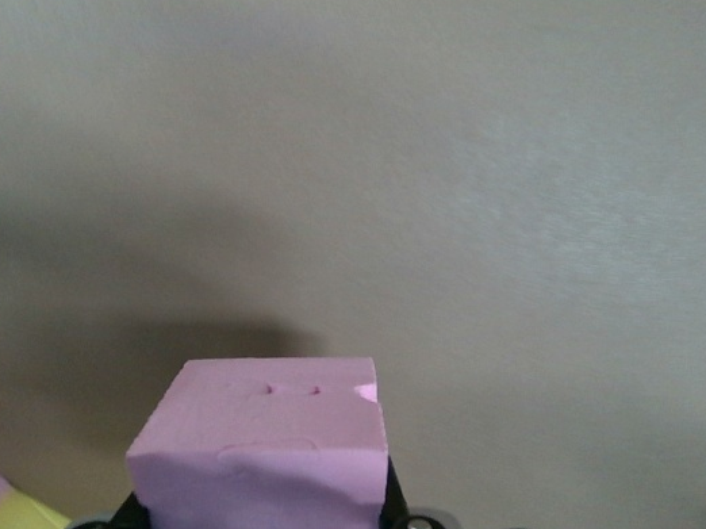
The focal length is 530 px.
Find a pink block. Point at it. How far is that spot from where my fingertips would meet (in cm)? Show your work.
Where the fingertips would meet: at (273, 475), depth ~ 16.4 cm
Pink block: at (257, 462), depth ~ 11.9 cm
Ahead = object depth - fingertip depth = 11.9 - 16.4 = -4.5 cm
Right of the fingertips ~ -0.1 cm
Down from the fingertips ~ -1.9 cm
Distance = sqrt(ahead**2 + right**2 + down**2) = sqrt((-4.5)**2 + (-0.1)**2 + (-1.9)**2) = 4.9 cm
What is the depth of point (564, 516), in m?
0.230
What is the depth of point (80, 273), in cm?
22.5
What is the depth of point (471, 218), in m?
0.214
